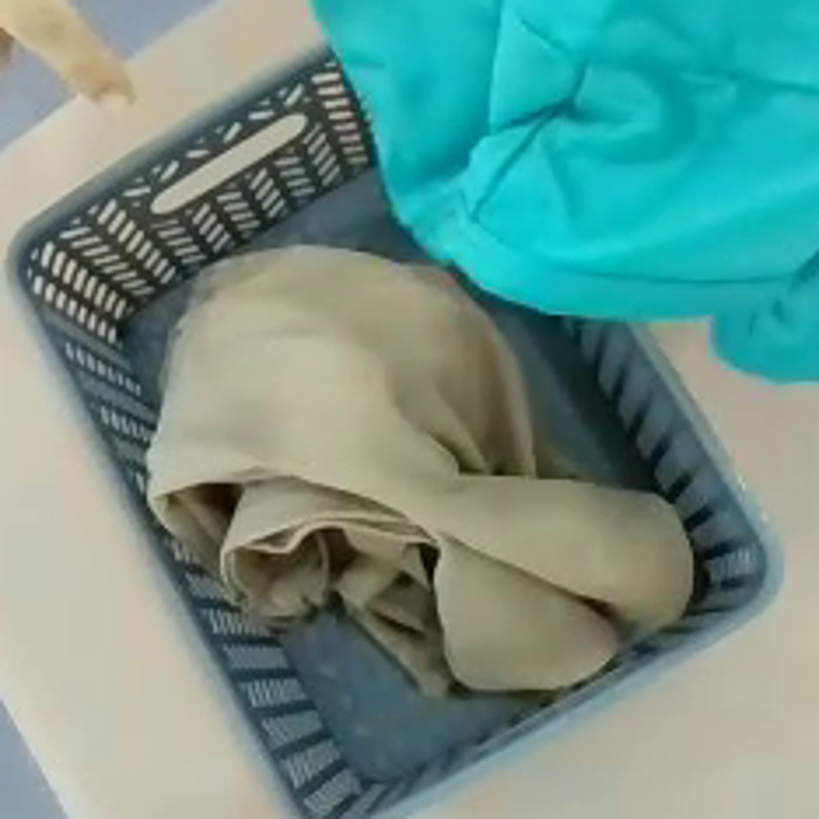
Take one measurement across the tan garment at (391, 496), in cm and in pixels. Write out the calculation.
Real size ≈ 16.1 cm
Opposite edges: (266, 622), (516, 372)
Size in pixels = √((516 − 266)² + (622 − 372)²) = 354 px
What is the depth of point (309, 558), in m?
0.57
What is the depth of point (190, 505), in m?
0.56
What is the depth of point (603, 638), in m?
0.51
